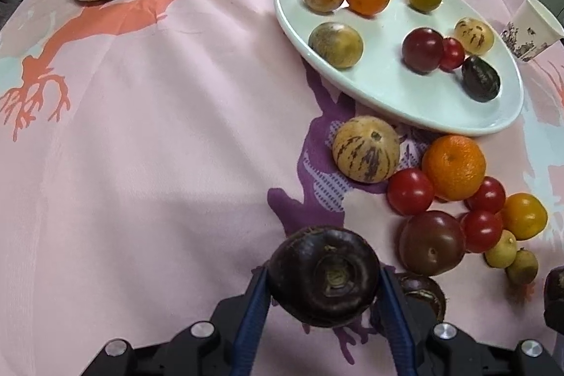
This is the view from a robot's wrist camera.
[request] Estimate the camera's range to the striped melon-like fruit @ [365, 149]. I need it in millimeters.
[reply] Approx. 167 mm.
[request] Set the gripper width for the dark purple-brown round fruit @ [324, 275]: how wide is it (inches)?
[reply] Approx. 1.6 in.
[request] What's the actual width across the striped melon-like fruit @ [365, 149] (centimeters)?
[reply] Approx. 4.1 cm.
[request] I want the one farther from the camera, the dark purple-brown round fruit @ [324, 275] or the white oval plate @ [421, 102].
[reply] The white oval plate.
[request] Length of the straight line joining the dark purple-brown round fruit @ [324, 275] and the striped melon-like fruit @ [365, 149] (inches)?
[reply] Approx. 3.3 in.
